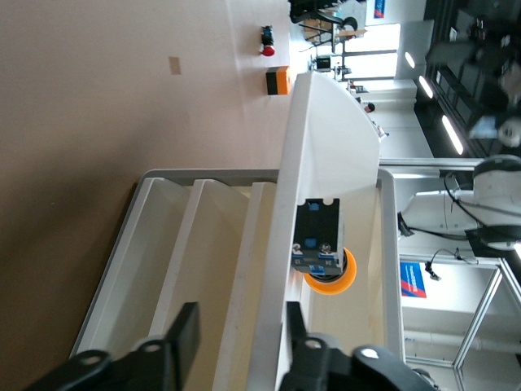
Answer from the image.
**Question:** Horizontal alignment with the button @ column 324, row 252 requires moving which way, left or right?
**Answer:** right

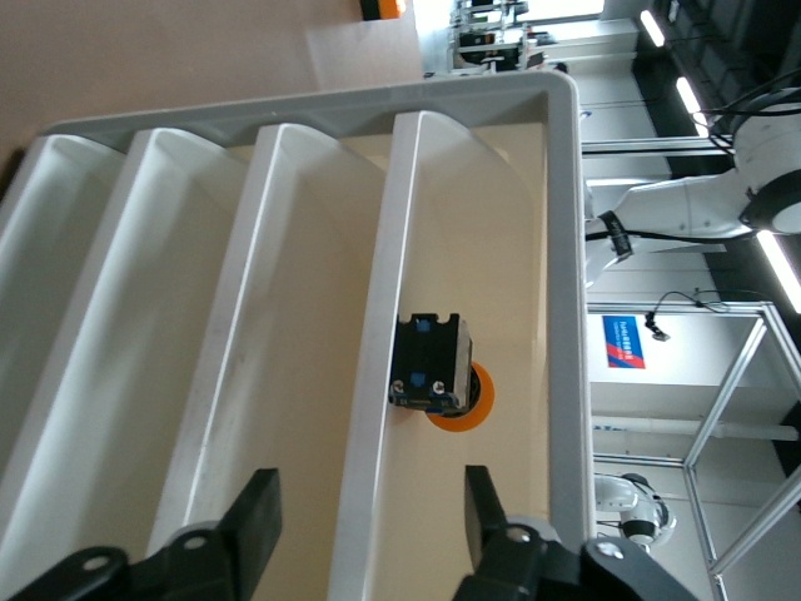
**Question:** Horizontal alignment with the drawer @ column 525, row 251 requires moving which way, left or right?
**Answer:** right

